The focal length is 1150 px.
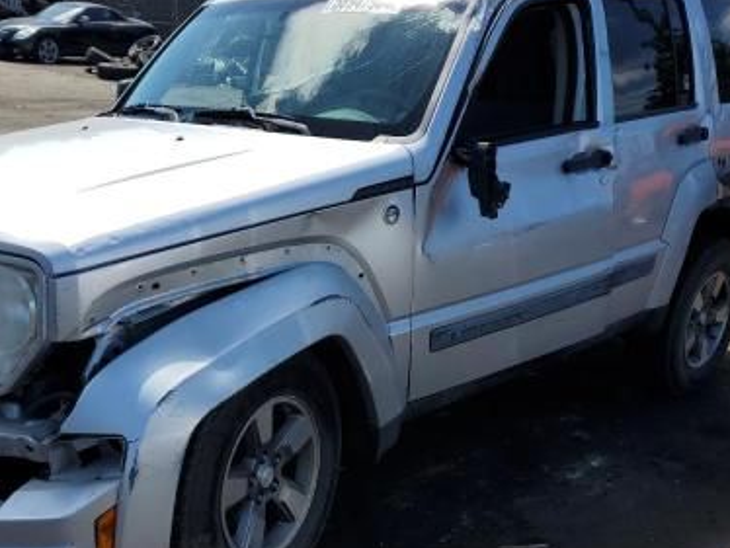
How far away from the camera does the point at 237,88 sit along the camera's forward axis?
4.46 m

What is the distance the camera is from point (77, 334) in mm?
2990

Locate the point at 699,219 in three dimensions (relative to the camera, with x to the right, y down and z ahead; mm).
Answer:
(1634, -266, 5757)

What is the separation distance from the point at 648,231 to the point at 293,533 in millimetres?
2421

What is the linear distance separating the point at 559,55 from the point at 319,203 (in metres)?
1.66

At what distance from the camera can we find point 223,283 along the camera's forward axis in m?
3.33

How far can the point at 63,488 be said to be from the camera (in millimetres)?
2902

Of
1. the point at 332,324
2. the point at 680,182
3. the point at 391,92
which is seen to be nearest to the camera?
the point at 332,324

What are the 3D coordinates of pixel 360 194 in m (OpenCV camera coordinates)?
(-0.02, -0.26, 3.69)

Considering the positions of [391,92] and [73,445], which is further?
[391,92]

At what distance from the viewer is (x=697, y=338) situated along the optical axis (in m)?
6.04

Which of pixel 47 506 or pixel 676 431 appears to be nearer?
pixel 47 506

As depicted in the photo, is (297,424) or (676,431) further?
(676,431)

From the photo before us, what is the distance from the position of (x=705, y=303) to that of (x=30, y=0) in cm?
2631

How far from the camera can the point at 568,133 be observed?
4654 millimetres

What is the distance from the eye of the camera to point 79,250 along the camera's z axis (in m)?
2.98

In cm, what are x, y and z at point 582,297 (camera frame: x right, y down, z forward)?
(90, 10, 483)

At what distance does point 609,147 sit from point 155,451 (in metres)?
2.67

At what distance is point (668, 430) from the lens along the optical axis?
18.1 feet

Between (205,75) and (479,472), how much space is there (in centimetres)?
199

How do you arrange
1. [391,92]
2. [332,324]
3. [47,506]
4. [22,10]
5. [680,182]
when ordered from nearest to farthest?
[47,506]
[332,324]
[391,92]
[680,182]
[22,10]

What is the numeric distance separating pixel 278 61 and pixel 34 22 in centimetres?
2308

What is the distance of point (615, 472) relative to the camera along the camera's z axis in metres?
4.94
